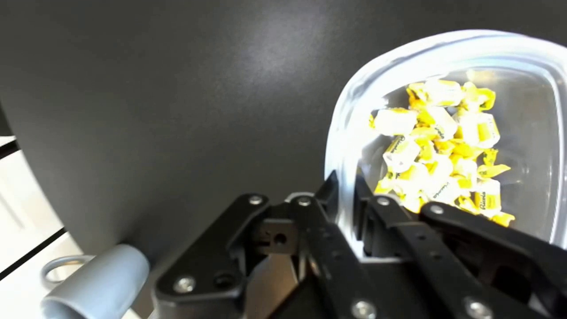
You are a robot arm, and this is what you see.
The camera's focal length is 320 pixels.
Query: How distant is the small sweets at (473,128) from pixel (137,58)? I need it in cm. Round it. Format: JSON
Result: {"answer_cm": 31}
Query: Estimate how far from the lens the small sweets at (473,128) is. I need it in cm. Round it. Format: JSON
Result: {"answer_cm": 19}
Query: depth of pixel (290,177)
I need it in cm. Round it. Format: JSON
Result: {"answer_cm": 34}
